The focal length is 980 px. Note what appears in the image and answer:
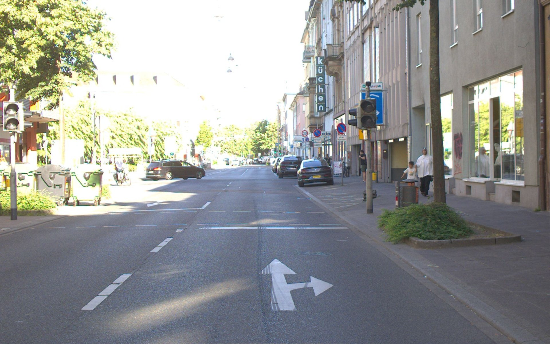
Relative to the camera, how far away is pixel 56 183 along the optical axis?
33.8m

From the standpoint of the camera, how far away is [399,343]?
8.08 m

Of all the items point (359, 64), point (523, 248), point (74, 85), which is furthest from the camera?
point (359, 64)

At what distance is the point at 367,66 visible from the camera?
59.4 meters

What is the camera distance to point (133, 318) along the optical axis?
360 inches

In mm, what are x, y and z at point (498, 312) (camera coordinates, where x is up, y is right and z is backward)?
(-1373, 2168, -9438)

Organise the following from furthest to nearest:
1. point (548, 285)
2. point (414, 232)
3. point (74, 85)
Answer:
1. point (74, 85)
2. point (414, 232)
3. point (548, 285)

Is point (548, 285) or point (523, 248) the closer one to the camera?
point (548, 285)

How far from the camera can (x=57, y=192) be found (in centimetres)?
2839

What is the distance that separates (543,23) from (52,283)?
13.8 meters

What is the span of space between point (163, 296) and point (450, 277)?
373 centimetres

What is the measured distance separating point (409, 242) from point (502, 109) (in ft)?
47.6

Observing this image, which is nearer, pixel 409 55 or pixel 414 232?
pixel 414 232

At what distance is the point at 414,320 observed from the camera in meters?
9.13

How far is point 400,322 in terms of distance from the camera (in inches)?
358

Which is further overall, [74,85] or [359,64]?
[359,64]

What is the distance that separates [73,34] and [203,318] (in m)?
29.9

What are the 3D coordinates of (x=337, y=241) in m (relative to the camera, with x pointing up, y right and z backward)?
(-1.31, 1.16, -17.68)

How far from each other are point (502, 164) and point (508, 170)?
0.59 m

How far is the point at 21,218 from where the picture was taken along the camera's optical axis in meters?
25.4

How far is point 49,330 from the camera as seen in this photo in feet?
28.2

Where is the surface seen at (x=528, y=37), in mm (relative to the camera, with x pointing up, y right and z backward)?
(3027, 5945, -22872)

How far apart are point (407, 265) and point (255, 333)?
567 centimetres
